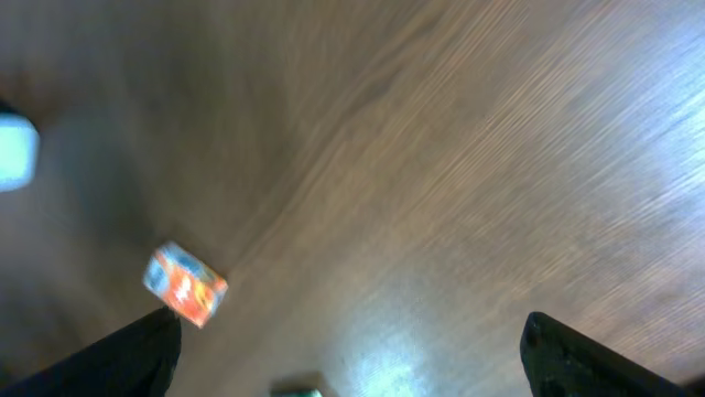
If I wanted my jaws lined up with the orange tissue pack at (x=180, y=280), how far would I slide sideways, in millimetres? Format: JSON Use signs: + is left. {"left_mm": 180}
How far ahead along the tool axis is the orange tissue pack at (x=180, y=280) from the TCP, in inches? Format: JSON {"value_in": 9.1}
